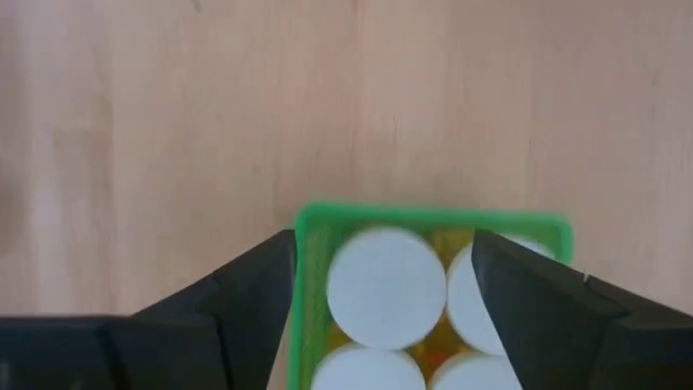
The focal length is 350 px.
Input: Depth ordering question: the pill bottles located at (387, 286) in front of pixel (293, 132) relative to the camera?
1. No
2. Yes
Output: 2
